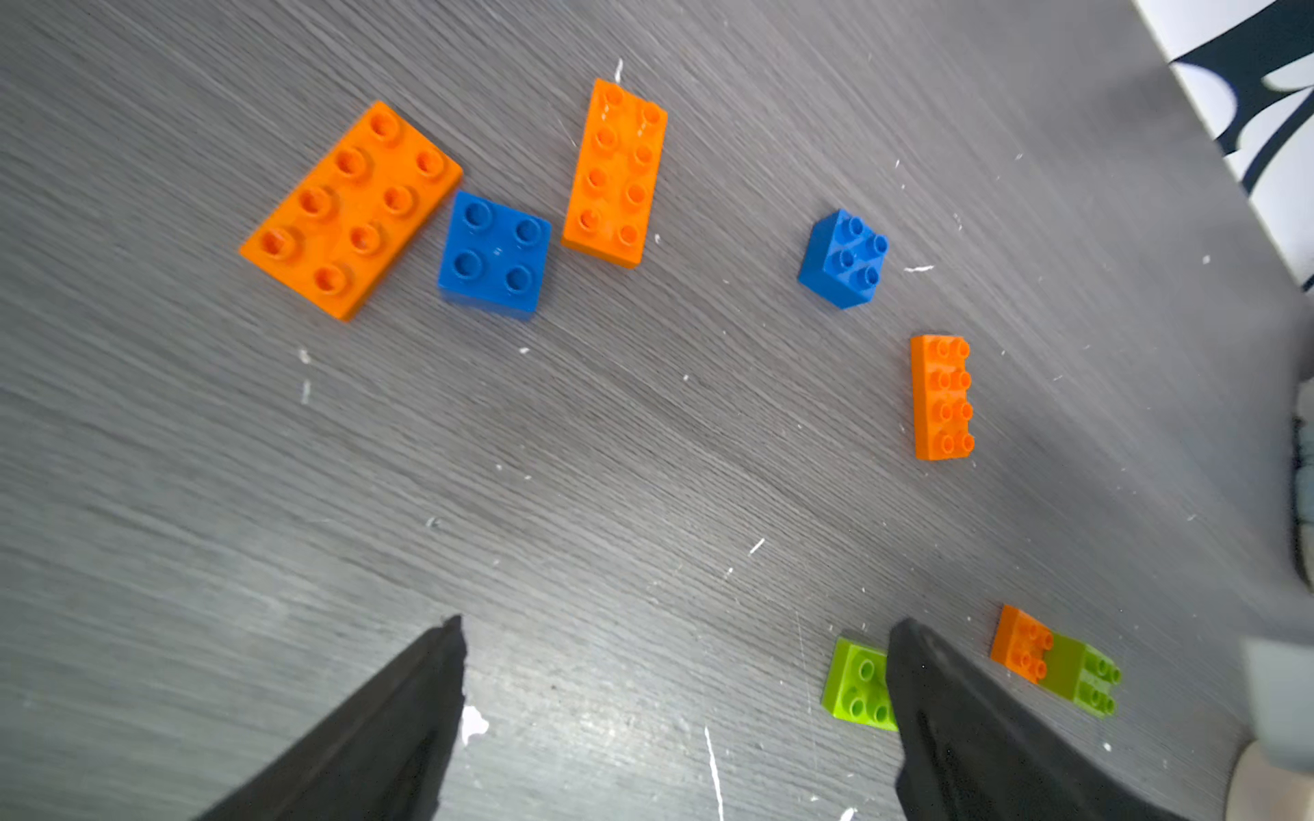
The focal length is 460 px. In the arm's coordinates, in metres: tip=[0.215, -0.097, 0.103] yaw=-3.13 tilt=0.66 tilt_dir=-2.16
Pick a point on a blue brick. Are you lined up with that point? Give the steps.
Blue brick: at (495, 254)
Going straight down, the gripper lands at: (574, 549)
Gap right in the picture ≈ -0.032 m
Gap up in the picture ≈ 0.098 m
Picture right, in the arm's axes = (cos(yaw), sin(yaw)) = (cos(-3.13), sin(-3.13)) = (-1.000, -0.012)
Picture up, in the arm's axes = (-sin(yaw), cos(yaw)) = (0.012, -1.000)
Move = gap right × picture right + gap up × picture up = -0.032 × (-1.000, -0.012) + 0.098 × (0.012, -1.000) = (0.033, -0.098) m
Target = tip + move = (0.215, -0.097) + (0.033, -0.098) = (0.248, -0.195) m
Length of the move = √(0.033² + (-0.098)²) = 0.103 m
Lined up (within 0.02 m)? 0.103 ≥ 0.02, so no
